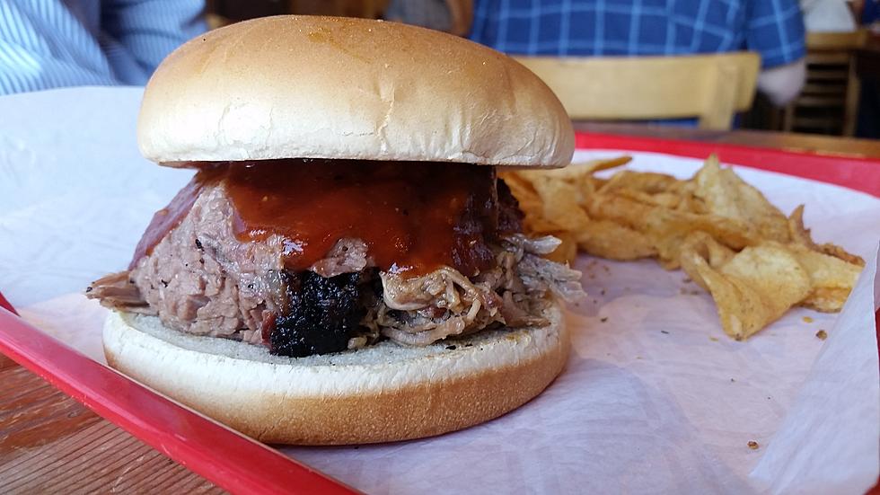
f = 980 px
the brisket sandwich at (342, 235) distance from viewpoint: 24 centimeters.
distance from camera to the shredded beef at (330, 285): 24 centimeters.
which nearer the bottom bun at (344, 379) vs the pile of potato chips at (692, 236): The bottom bun.
the surface at (357, 231) depth: 24 centimeters.
shallower of the surface at (213, 230) and the surface at (761, 278): The surface at (213, 230).
the bottom bun at (344, 379) to the red barbecue sauce drizzle at (356, 210) straight line: 4 centimeters.
